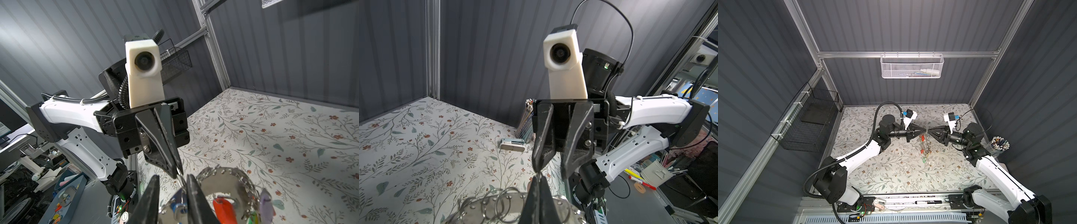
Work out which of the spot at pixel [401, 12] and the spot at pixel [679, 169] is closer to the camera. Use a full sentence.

The nearer to the camera, of the spot at pixel [401, 12] and the spot at pixel [679, 169], is the spot at pixel [401, 12].

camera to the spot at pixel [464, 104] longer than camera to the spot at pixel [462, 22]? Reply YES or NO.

YES

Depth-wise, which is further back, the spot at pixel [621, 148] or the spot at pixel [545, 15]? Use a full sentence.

Comparing the spot at pixel [621, 148] with the spot at pixel [545, 15], the object at greater depth is the spot at pixel [545, 15].

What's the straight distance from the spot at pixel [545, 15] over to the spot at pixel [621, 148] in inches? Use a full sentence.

distance from the spot at pixel [545, 15] to the spot at pixel [621, 148] is roughly 20.9 inches

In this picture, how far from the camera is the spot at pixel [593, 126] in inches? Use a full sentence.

The camera is separated from the spot at pixel [593, 126] by 6.0 inches.

